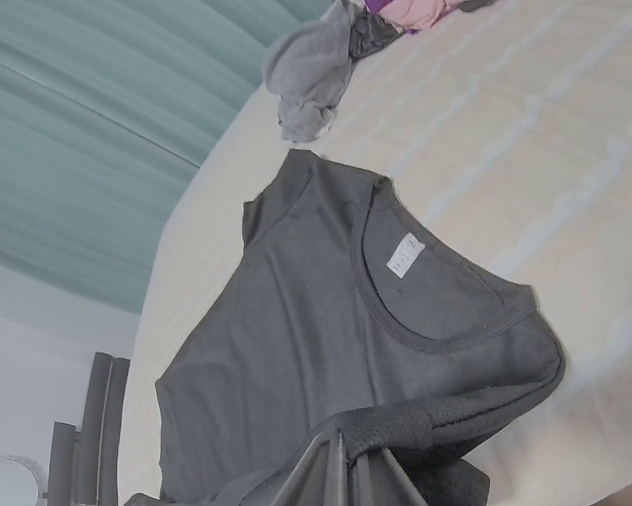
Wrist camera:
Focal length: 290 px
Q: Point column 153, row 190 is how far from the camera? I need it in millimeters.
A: Maybe 1707 mm.
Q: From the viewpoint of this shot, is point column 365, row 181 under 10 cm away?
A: Nope.
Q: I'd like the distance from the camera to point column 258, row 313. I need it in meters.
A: Its depth is about 0.34 m.
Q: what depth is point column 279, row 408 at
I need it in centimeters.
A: I'd estimate 25 cm.
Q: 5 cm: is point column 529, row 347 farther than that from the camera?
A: Yep.
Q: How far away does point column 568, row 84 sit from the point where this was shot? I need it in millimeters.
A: The camera is 157 mm from point column 568, row 84.
